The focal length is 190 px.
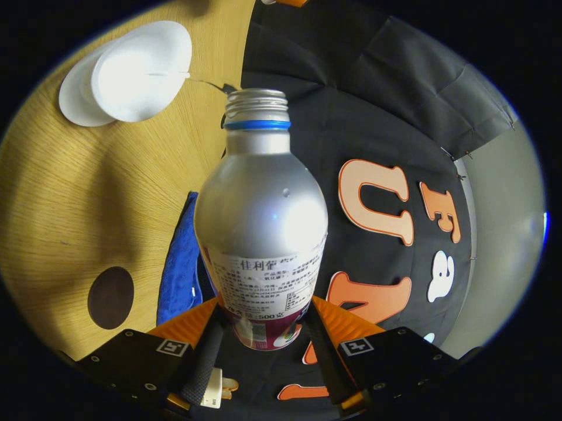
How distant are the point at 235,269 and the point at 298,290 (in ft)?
0.118

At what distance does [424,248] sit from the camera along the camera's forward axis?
541 mm

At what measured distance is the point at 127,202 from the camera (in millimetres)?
159

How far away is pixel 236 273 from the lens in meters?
0.076

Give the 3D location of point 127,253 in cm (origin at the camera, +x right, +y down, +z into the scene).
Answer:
(-18.6, 5.9, 16.9)

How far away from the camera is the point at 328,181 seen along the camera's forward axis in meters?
0.545

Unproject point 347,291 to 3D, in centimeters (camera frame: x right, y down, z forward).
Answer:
(18.7, 24.9, 45.4)

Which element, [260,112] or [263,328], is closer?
[260,112]

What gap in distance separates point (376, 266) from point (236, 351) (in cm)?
48.4

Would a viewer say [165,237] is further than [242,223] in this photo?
Yes

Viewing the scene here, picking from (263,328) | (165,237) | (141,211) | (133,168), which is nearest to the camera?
(263,328)

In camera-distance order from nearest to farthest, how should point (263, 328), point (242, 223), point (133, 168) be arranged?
point (242, 223) → point (263, 328) → point (133, 168)

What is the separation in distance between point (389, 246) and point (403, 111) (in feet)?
2.386

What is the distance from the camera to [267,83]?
1.851ft

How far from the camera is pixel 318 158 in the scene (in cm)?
56.2

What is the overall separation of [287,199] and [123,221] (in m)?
0.194

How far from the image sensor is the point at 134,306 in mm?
191

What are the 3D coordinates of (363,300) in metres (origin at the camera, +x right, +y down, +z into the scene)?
(0.244, 0.288, 0.448)

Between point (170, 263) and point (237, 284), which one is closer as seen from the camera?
point (237, 284)

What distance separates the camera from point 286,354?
14.93 inches

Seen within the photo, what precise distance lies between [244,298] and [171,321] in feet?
0.186

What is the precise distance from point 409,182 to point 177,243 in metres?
0.791

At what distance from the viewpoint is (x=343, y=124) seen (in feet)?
2.001
